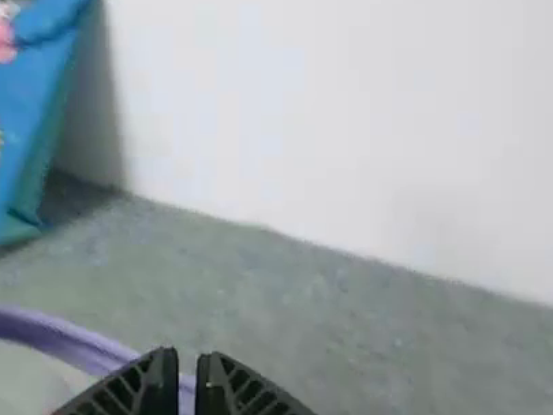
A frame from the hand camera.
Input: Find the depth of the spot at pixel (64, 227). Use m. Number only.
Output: 0.583
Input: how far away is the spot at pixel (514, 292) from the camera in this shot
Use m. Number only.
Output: 0.484
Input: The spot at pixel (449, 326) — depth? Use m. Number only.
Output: 0.454
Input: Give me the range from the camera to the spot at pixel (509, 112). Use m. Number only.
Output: 0.432
